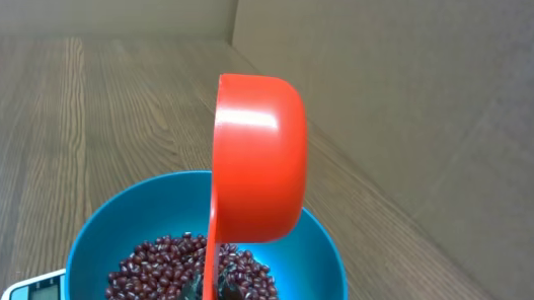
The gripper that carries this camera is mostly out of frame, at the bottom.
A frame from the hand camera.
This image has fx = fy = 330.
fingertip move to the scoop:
11 millimeters right, then 44 millimeters up, then 17 millimeters forward
